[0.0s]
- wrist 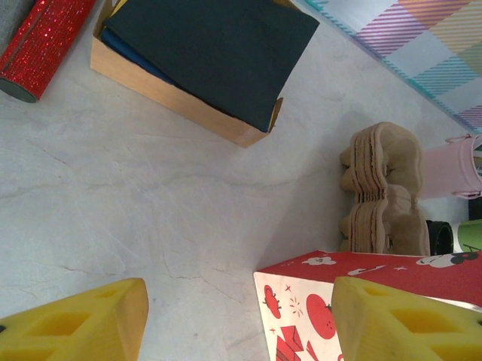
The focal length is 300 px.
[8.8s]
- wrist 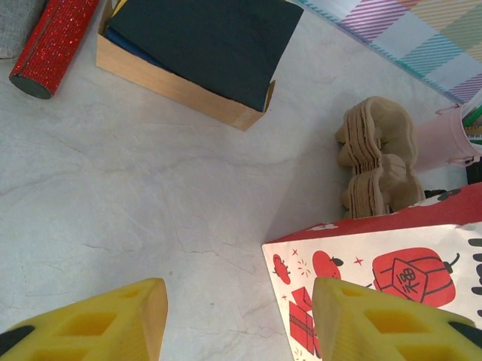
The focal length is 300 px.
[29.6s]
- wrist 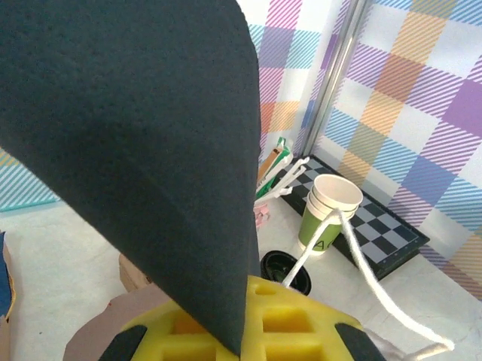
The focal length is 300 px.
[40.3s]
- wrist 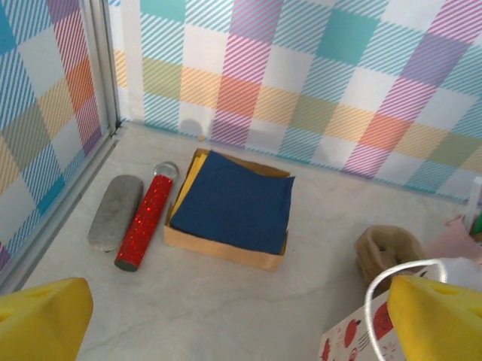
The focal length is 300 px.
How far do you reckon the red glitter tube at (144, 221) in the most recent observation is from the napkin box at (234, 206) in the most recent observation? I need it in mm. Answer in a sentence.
The distance is about 168 millimetres.
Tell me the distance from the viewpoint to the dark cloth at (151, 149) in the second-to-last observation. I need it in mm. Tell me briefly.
Roughly 48 millimetres from the viewpoint.
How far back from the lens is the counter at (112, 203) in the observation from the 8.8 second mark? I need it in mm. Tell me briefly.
About 320 millimetres from the camera.
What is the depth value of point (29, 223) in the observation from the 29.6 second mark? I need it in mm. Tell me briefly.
Roughly 515 millimetres.
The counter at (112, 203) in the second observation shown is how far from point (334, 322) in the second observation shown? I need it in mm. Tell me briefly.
293 millimetres
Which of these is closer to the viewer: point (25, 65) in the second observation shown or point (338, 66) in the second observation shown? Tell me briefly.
Closer: point (25, 65) in the second observation shown
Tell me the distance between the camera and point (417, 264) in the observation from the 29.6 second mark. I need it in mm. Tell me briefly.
614 millimetres or so.
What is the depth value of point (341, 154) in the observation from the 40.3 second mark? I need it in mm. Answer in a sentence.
The depth is 744 millimetres.
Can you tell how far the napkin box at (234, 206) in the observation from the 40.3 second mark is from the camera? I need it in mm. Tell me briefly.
Roughly 571 millimetres.
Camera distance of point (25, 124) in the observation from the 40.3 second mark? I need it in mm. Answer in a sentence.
The camera is 461 millimetres from point (25, 124) in the observation from the 40.3 second mark.
